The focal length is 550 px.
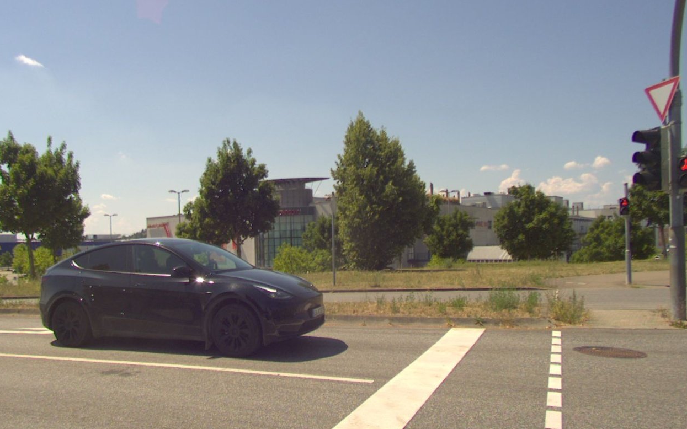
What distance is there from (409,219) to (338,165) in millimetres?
4802

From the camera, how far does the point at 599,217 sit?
64.8 meters

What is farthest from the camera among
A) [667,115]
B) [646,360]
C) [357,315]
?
[667,115]

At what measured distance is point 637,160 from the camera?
4193cm

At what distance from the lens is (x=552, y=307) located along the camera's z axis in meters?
11.7

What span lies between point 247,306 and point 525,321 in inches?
206

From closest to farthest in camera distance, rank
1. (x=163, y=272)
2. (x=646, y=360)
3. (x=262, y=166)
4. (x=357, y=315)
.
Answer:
(x=646, y=360)
(x=163, y=272)
(x=357, y=315)
(x=262, y=166)

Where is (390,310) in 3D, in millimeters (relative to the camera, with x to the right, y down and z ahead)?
(871, 1787, 10677)

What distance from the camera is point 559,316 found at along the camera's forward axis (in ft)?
34.0

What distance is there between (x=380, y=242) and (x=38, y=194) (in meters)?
18.4

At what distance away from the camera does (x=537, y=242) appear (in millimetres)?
43884

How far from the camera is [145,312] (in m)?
7.36

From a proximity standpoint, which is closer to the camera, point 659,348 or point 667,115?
point 659,348

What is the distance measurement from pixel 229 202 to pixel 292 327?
26057mm

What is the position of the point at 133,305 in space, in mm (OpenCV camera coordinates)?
(-2998, 1260, 7472)

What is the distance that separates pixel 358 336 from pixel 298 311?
169 cm

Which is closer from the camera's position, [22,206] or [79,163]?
[22,206]

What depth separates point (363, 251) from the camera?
2933 cm

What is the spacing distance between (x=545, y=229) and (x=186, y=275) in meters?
39.3

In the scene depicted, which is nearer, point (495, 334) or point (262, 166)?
point (495, 334)

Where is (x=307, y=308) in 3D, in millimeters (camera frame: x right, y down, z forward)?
(-525, 1307, 7805)

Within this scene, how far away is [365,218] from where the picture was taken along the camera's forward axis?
2835 cm

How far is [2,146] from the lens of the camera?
2851 cm
